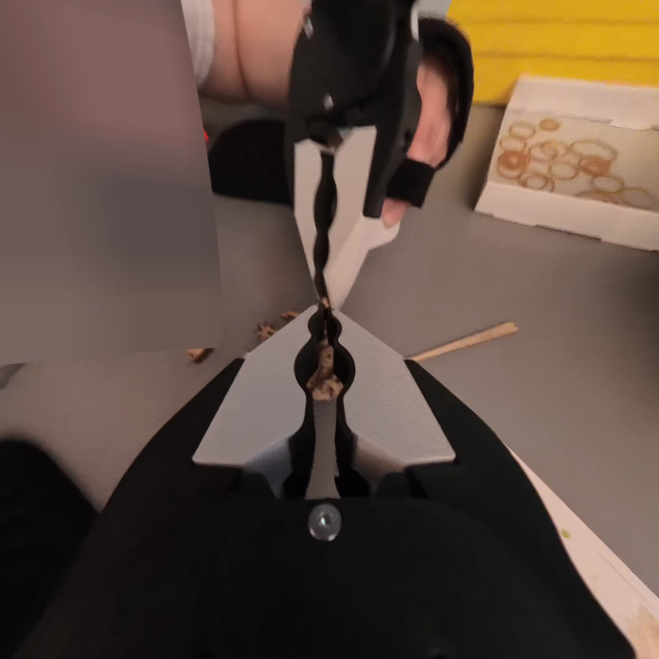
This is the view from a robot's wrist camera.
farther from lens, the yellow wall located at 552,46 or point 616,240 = the yellow wall located at 552,46
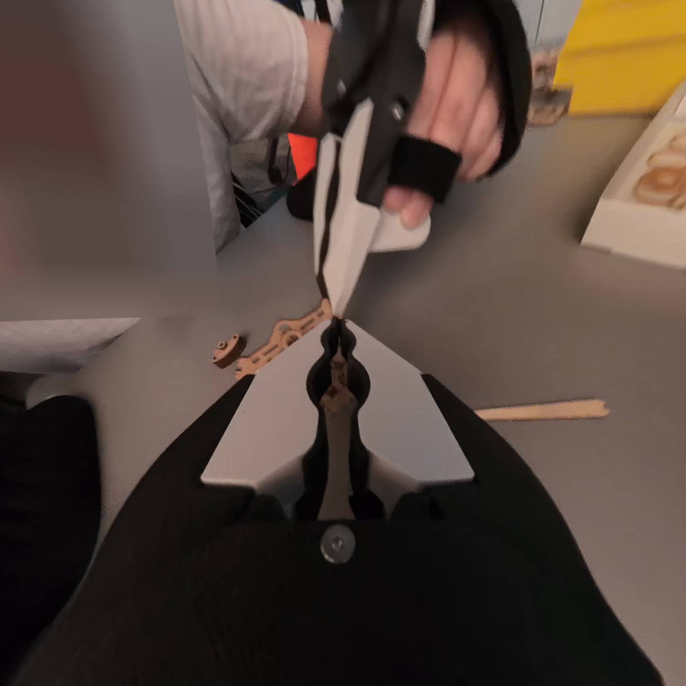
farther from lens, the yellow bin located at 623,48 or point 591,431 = the yellow bin located at 623,48
